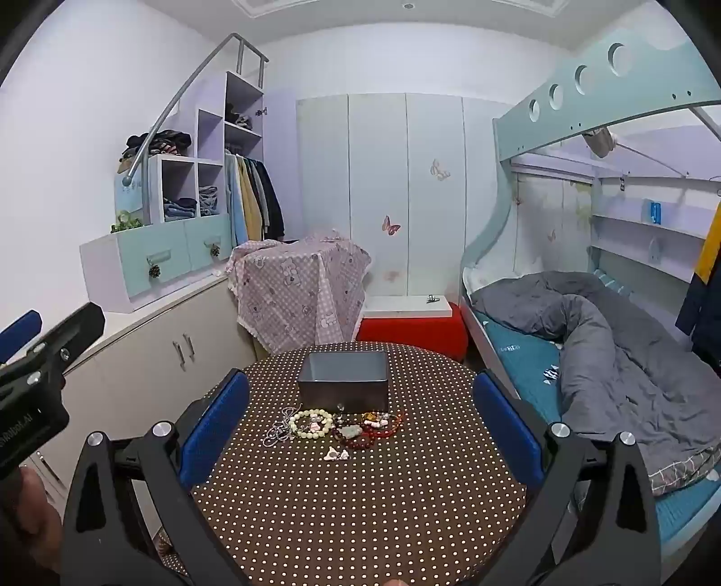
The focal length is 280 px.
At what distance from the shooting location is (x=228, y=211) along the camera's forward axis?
1330 mm

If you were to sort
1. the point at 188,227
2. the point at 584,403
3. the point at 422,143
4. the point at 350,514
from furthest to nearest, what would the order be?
the point at 422,143 → the point at 188,227 → the point at 584,403 → the point at 350,514

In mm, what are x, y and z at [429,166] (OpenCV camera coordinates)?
(457, -839, 1649)

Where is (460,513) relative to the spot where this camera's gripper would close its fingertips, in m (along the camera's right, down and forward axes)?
(0.112, 0.209, 0.096)

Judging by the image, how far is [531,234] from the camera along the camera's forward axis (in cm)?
166.4

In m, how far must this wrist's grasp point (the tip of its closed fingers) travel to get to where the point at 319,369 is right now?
0.335

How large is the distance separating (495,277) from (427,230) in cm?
56.1

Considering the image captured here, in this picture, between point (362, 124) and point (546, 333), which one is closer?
point (546, 333)

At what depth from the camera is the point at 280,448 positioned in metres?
0.346

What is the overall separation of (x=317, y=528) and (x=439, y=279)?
5.874 ft

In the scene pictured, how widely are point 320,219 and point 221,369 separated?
1.172 m

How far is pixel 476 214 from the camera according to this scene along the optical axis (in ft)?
5.580

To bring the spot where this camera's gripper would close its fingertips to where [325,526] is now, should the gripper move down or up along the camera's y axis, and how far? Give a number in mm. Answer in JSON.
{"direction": "down", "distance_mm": 216}

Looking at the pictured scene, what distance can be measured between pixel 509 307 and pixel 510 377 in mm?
515

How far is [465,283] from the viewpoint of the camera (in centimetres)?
172.5

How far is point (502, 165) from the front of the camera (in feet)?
5.053

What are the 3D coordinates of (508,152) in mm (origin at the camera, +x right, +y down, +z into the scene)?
(907, -859, 1354)

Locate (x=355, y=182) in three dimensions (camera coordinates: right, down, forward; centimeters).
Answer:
(-2.7, -74.1, 174.5)

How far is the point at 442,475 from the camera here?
0.938 ft

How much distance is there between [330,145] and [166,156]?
1.120 meters

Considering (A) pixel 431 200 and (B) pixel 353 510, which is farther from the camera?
(A) pixel 431 200

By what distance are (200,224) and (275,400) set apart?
100.5cm

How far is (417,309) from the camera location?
1676mm

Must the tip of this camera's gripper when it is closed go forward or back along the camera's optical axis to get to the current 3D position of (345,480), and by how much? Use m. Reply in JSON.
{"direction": "forward", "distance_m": 0.162}

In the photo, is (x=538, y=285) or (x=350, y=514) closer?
(x=350, y=514)

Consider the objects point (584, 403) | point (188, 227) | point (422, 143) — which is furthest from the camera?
point (422, 143)

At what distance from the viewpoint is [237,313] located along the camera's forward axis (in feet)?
4.179
